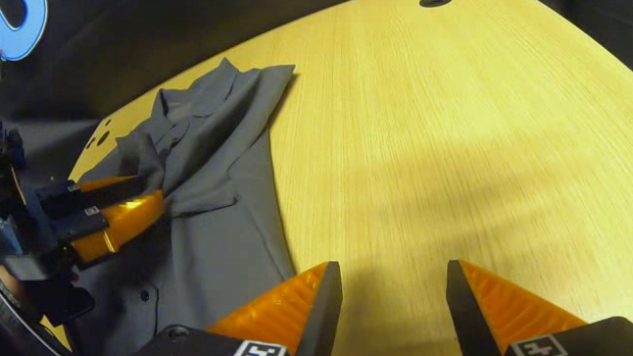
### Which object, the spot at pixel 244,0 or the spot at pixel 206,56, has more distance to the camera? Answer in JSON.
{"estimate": "spot at pixel 206,56"}

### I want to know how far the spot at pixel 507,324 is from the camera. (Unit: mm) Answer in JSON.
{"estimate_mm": 82}

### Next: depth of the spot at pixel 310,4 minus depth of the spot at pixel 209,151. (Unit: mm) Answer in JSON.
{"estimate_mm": 177}

